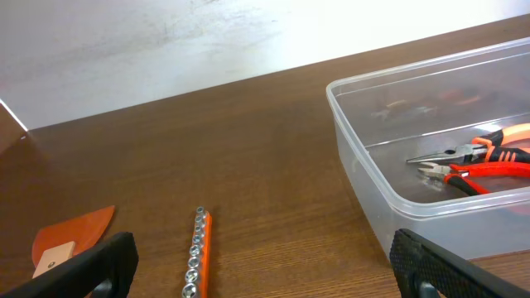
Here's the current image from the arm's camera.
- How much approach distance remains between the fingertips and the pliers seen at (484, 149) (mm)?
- 189 mm more.
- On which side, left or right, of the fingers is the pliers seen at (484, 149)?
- Pretty sure it's right.
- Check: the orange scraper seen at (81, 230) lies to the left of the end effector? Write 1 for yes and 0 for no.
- 1
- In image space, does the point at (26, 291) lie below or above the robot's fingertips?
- The point at (26, 291) appears below the robot's fingertips in the frame.
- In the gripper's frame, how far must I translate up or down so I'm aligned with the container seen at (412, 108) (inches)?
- Move 1.0 in down.
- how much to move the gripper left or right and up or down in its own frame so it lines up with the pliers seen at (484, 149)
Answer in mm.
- Shift 238 mm right and 54 mm down.
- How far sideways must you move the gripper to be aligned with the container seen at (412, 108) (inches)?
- Something like 7.0 in right.
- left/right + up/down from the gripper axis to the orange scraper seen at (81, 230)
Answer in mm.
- You'd move 231 mm left and 166 mm down.
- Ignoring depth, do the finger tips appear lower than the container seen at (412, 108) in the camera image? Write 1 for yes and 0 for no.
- 1.
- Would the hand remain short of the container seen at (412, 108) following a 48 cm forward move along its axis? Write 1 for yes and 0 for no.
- 0
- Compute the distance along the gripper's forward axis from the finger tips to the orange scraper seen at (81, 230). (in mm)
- Estimated 184 mm.
